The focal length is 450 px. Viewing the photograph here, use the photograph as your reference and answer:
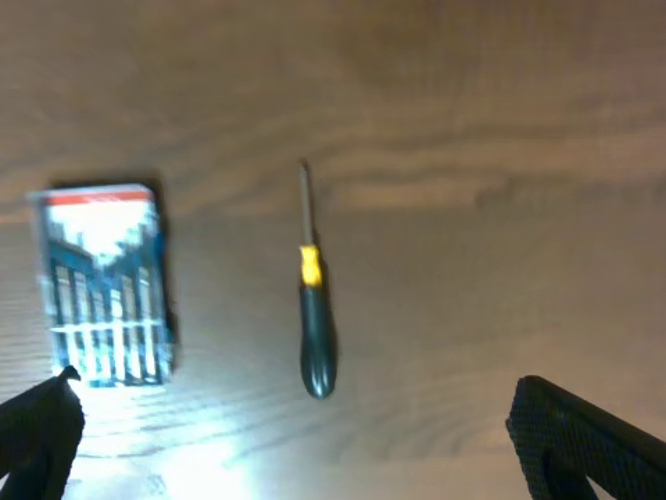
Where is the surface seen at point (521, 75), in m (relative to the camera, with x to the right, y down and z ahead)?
(0.120, -0.112, 0.298)

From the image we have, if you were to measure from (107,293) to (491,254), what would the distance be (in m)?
0.26

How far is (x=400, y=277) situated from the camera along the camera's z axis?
30.7 cm

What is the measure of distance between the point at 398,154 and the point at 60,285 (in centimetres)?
23.4

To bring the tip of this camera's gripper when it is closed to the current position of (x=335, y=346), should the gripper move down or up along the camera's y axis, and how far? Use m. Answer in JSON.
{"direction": "down", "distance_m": 0.031}

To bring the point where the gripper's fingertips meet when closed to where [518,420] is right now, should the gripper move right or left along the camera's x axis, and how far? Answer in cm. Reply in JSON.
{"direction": "right", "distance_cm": 4.7}

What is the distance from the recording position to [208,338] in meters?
0.30

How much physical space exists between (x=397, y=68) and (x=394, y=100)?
0.064 feet

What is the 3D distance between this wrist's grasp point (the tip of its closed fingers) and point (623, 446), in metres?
0.06

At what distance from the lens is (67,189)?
0.874 feet

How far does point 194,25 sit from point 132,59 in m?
0.04

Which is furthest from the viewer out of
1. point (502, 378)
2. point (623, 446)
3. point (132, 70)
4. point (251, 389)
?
point (502, 378)

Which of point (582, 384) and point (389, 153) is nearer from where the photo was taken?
point (389, 153)

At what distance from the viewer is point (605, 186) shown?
0.32m

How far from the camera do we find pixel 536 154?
30.7cm

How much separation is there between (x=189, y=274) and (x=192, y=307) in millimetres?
23

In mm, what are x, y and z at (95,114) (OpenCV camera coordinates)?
(-147, -84, 265)

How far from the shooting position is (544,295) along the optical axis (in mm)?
323

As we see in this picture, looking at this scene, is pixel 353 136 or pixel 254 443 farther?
pixel 254 443

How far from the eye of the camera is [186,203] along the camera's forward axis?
0.28 metres

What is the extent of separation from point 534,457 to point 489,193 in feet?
0.79

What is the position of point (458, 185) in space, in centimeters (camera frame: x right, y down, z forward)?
(8.1, -4.2, 30.3)

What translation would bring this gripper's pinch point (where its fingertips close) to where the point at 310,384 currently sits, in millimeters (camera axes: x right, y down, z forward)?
(-6, 53, 199)

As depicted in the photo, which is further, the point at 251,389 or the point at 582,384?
the point at 582,384

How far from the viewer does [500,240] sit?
1.027 feet

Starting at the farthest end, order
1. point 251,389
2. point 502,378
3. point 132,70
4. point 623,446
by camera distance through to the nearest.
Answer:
point 502,378 → point 251,389 → point 132,70 → point 623,446

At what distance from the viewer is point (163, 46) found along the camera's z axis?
265mm
